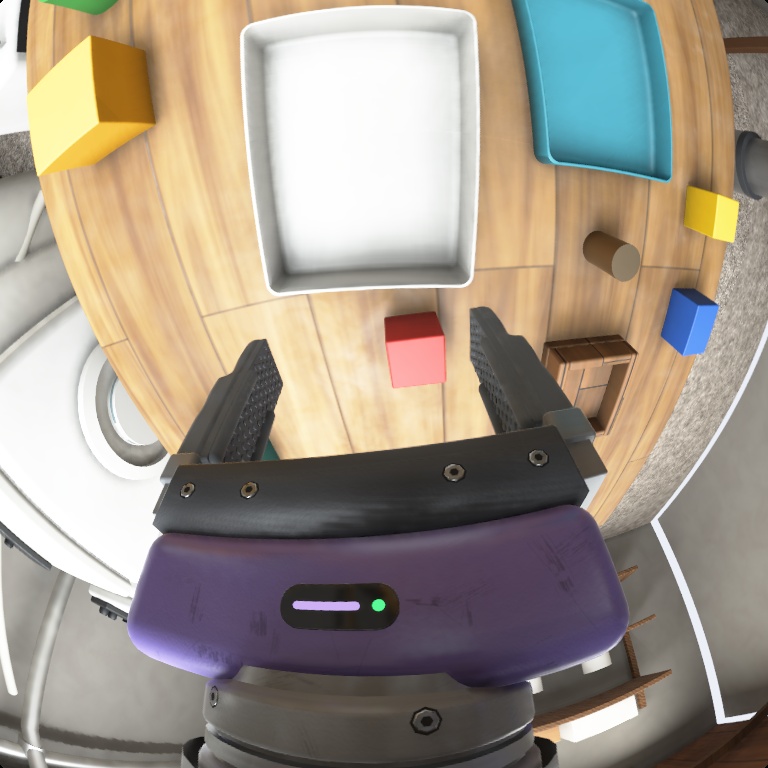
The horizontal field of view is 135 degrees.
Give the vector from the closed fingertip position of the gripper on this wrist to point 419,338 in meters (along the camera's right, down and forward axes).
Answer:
(0.036, -0.020, 0.113)

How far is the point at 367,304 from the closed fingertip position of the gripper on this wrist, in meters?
0.16

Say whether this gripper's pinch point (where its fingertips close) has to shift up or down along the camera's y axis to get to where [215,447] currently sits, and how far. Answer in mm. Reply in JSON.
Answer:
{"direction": "down", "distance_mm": 37}

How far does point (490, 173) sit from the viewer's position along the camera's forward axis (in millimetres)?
225

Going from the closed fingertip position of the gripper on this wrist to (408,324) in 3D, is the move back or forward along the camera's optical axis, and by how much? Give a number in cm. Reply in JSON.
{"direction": "forward", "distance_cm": 13.4}

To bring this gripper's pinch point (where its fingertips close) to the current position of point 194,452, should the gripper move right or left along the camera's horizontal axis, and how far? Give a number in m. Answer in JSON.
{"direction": "left", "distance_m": 0.052}

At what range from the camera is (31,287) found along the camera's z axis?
62.4 cm

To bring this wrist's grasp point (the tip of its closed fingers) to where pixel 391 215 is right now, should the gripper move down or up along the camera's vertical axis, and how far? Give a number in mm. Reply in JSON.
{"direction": "up", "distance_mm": 123}

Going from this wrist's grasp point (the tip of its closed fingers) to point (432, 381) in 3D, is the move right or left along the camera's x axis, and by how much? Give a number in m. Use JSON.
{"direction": "right", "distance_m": 0.051}

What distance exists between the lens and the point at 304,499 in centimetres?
6.1

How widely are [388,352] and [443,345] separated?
0.05 m

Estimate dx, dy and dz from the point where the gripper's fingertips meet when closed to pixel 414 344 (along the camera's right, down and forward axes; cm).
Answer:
(3.2, -1.6, 11.6)

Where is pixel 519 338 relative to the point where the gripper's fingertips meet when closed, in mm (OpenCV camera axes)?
(57, 0, -39)

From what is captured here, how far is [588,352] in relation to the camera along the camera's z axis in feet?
0.97

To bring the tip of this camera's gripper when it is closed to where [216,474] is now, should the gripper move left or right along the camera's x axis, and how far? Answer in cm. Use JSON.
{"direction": "left", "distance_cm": 3.3}

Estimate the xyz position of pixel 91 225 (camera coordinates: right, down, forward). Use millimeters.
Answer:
(-313, -170, 218)

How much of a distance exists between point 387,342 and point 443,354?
1.95 inches

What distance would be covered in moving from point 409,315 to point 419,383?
6.5 cm

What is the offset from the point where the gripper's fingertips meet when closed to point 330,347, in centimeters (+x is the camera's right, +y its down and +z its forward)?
(-4.7, -2.0, 17.3)

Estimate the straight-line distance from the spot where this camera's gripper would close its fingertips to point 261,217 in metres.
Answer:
0.14
